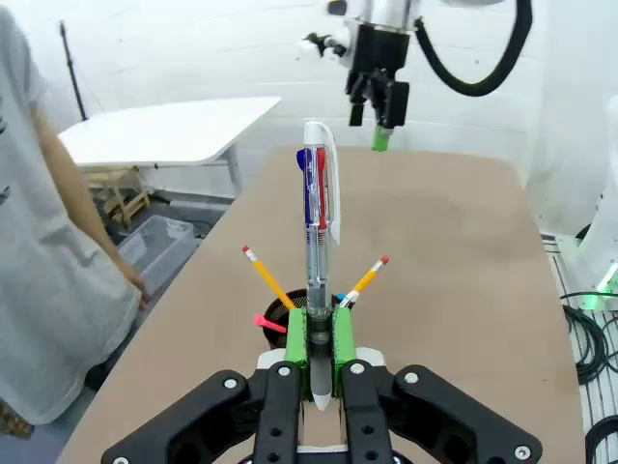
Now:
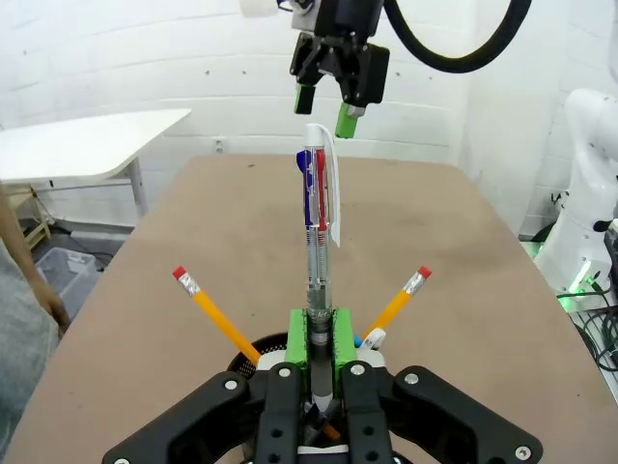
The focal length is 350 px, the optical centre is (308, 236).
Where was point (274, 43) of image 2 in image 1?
hidden
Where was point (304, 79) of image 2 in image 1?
[354, 100]
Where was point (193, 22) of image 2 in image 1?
[280, 13]
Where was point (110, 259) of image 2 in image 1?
[207, 228]
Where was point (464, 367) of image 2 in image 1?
[452, 335]
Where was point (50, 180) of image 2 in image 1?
[154, 163]
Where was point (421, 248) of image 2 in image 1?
[449, 238]
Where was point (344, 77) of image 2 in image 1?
[377, 104]
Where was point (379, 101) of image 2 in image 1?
[402, 123]
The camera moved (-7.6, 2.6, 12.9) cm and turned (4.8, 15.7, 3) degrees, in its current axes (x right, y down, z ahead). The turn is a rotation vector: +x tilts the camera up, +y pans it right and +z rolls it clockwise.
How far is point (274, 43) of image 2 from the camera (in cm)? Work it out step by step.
Same point in image 1: hidden, so can't triangulate
Depth ≈ 142.9 cm
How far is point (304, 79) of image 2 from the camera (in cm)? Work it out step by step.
Same point in image 1: (354, 100)
Lens distortion: too large to triangulate
Depth ≈ 39.2 cm
